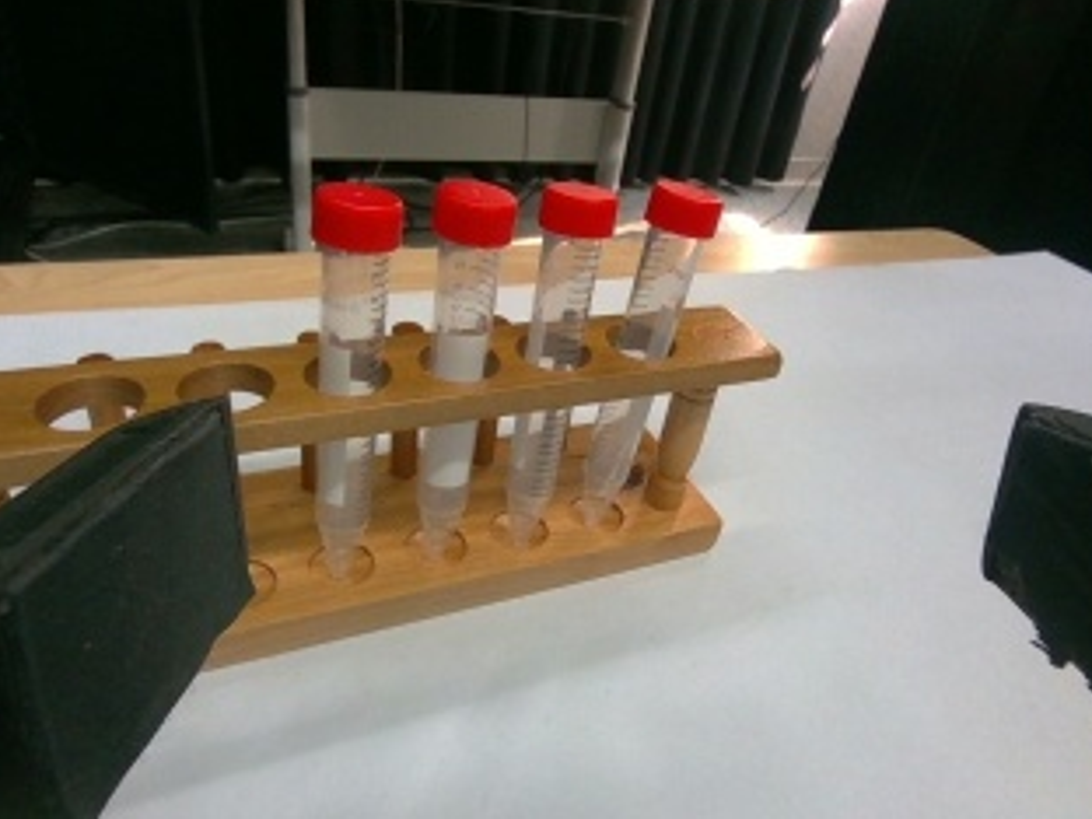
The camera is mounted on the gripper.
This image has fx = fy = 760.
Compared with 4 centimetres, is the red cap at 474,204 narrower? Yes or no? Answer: Yes
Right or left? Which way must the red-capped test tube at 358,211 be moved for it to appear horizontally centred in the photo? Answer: Right
